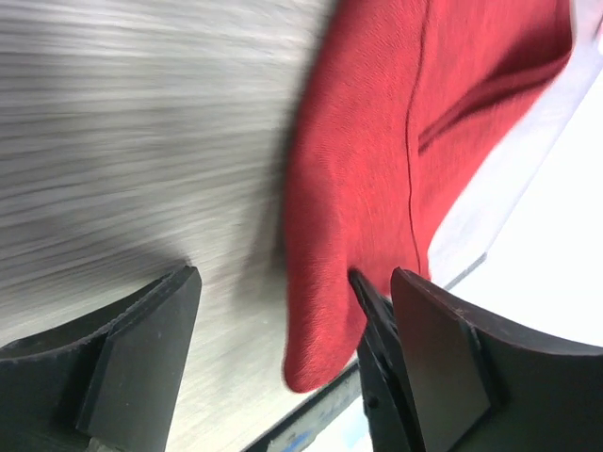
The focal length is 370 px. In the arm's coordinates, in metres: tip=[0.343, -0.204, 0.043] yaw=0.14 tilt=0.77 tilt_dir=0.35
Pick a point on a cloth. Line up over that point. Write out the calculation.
Cloth: at (419, 84)
Spot straight below the gripper: (246, 234)
Offset right in the image ~ 0.113 m
Offset up in the image ~ 0.041 m
Image right, in the arm's axes = (cos(yaw), sin(yaw)) = (cos(0.14), sin(0.14)) = (0.990, 0.140)
Image up, in the arm's axes = (-sin(yaw), cos(yaw)) = (-0.140, 0.990)
Move = offset right * image right + offset up * image up = 0.113 * (0.990, 0.140) + 0.041 * (-0.140, 0.990) = (0.106, 0.056) m
Target = tip + move = (0.343, -0.204) + (0.106, 0.056) = (0.449, -0.148) m
Distance to move = sqrt(0.106**2 + 0.056**2) = 0.120 m
Lined up to begin with (within 0.02 m)? 0.120 >= 0.02, so no
